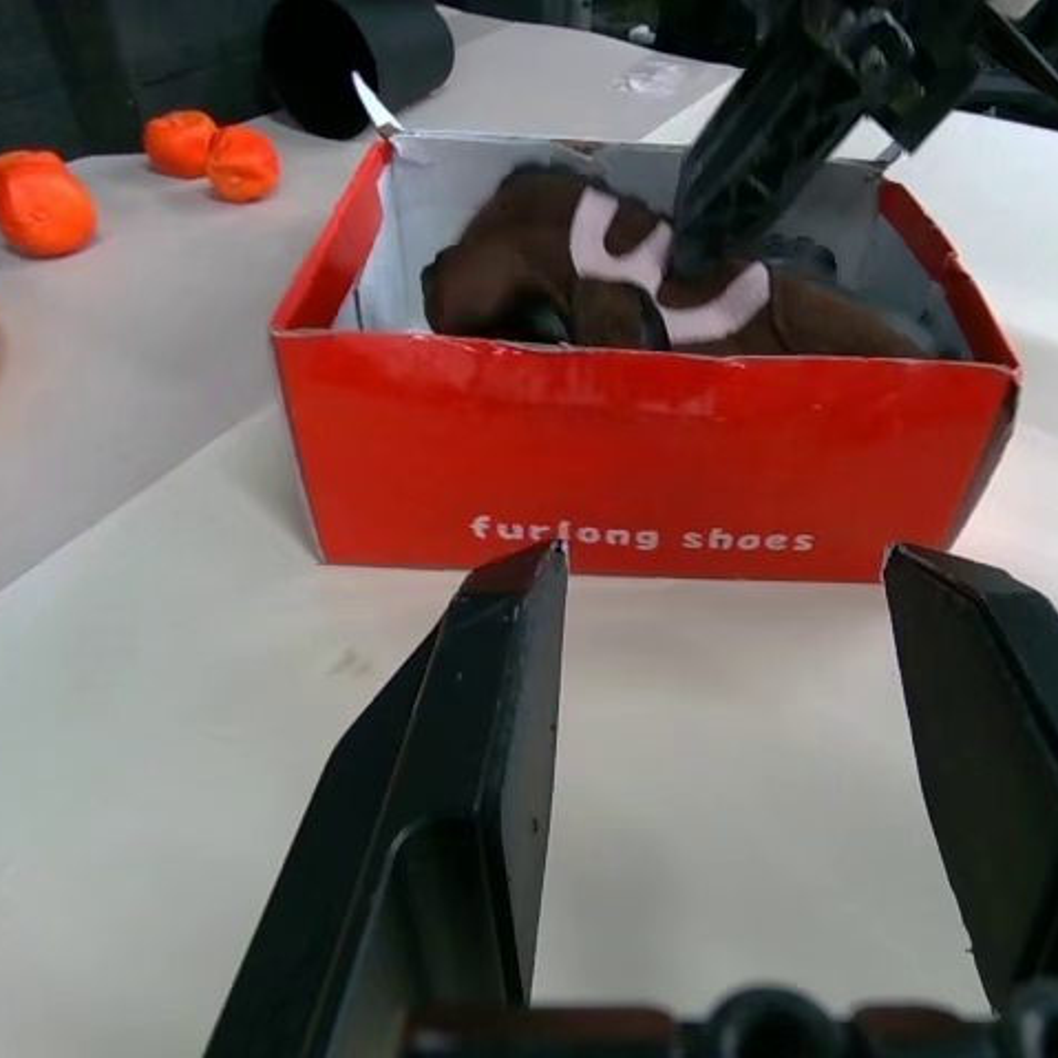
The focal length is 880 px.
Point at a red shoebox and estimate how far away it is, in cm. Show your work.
Pixel: (451, 451)
Edge pixels: (274, 345), (1020, 371)
Size in pixels = sqrt((1020 - 274)^2 + (371 - 345)^2) = 746 px
Physical size ≈ 18.9 cm
Depth = focal length * physical size / size in pixels = 880 * 18.9 / 746 = 22.3 cm
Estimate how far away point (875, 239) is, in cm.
34.3
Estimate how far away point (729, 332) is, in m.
0.255
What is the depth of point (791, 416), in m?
0.230
